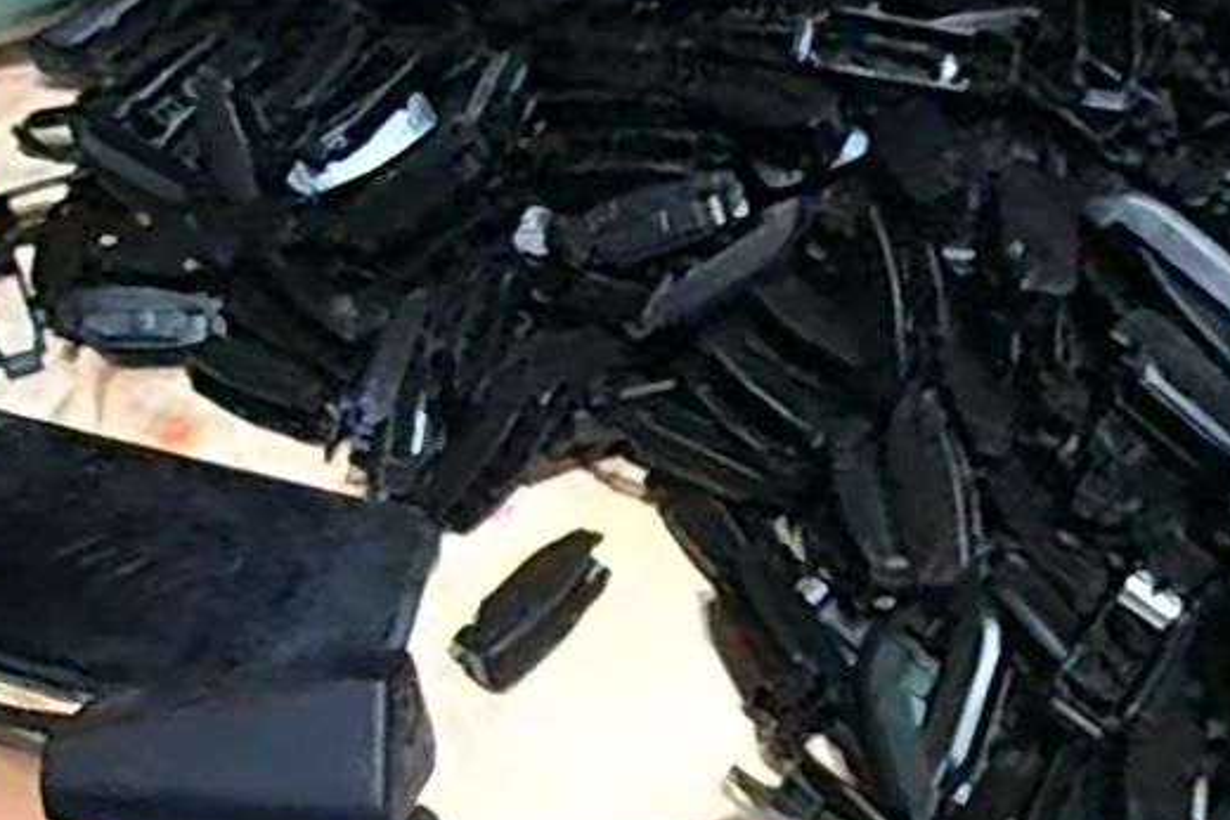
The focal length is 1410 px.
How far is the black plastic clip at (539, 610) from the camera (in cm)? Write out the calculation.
Edge pixels: (462, 671), (603, 538)
Actual size ≈ 5.2 cm
Size in pixels = sqrt((603 - 462)^2 + (671 - 538)^2) = 194 px
Depth = focal length * actual size / size in pixels = 1410 * 5.2 / 194 = 37.8 cm
